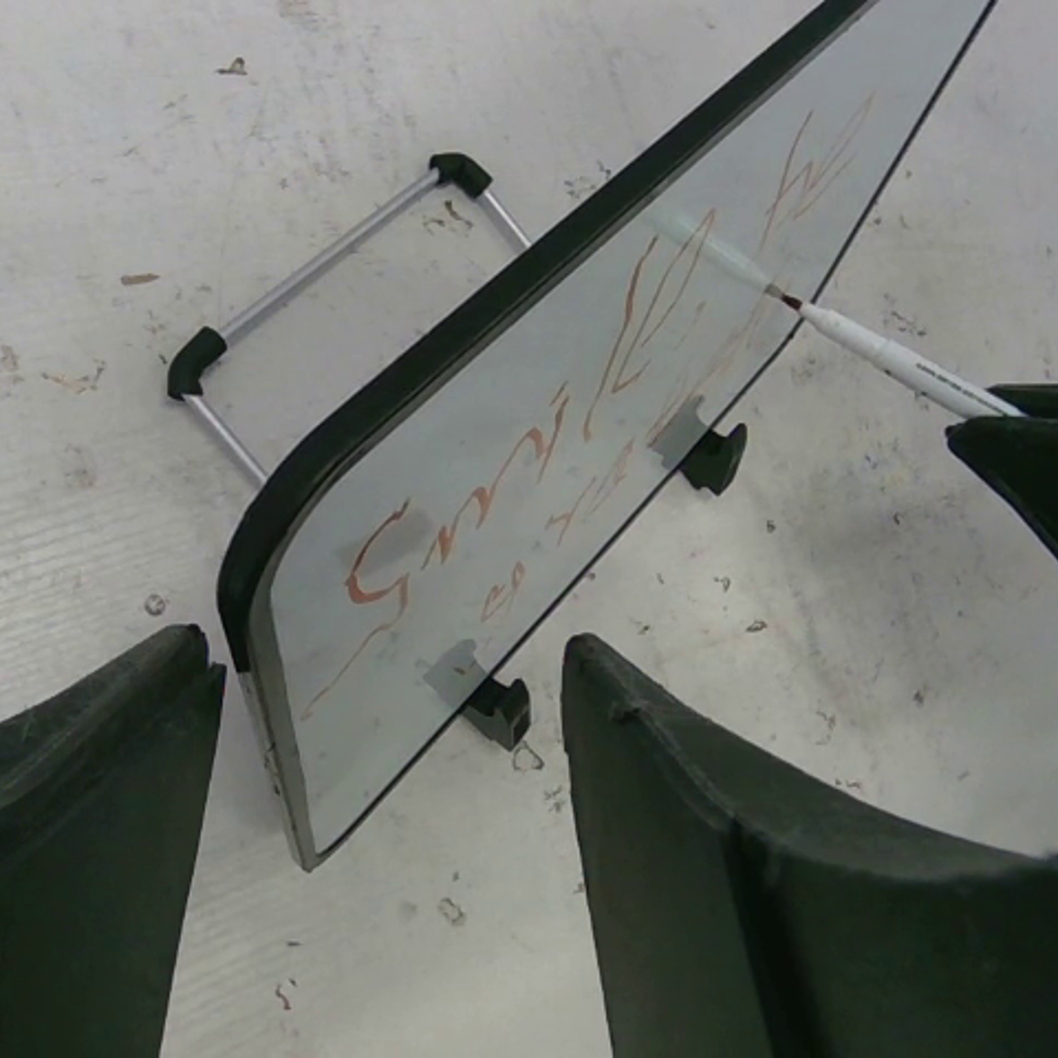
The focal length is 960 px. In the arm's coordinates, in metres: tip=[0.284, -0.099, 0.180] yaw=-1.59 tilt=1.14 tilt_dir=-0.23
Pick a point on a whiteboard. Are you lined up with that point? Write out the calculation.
Whiteboard: pixel (437, 512)
Going straight down, the gripper lands at: (344, 658)
Gap right in the picture ≈ 0.011 m
Gap up in the picture ≈ 0.023 m
Picture right, in the arm's axes = (cos(yaw), sin(yaw)) = (cos(-1.59), sin(-1.59)) = (-0.019, -1.000)
Picture up, in the arm's axes = (-sin(yaw), cos(yaw)) = (1.000, -0.019)
Move = gap right × picture right + gap up × picture up = 0.011 × (-0.019, -1.000) + 0.023 × (1.000, -0.019) = (0.023, -0.011) m
Target = tip + move = (0.284, -0.099) + (0.023, -0.011) = (0.307, -0.110) m
Distance to move = √(0.023² + (-0.011)²) = 0.025 m
Lined up (within 0.02 m)? 0.025 ≥ 0.02, so no
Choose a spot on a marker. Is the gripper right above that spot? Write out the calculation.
Marker: pixel (904, 364)
Going straight down, the gripper lands at: (344, 658)
Gap right in the picture ≈ 0.199 m
Gap up in the picture ≈ 0.103 m
Picture right, in the arm's axes = (cos(yaw), sin(yaw)) = (cos(-1.59), sin(-1.59)) = (-0.019, -1.000)
Picture up, in the arm's axes = (-sin(yaw), cos(yaw)) = (1.000, -0.019)
Move = gap right × picture right + gap up × picture up = 0.199 × (-0.019, -1.000) + 0.103 × (1.000, -0.019) = (0.099, -0.201) m
Target = tip + move = (0.284, -0.099) + (0.099, -0.201) = (0.383, -0.300) m
Distance to move = √(0.099² + (-0.201)²) = 0.224 m
Lined up (within 0.02 m)? 0.224 ≥ 0.02, so no
